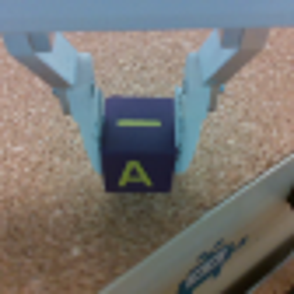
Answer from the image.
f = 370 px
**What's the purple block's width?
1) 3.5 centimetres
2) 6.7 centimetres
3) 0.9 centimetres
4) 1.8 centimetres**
1

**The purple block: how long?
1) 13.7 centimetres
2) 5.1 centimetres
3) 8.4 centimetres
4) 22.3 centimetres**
2

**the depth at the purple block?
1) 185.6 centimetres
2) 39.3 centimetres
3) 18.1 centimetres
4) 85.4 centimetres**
3

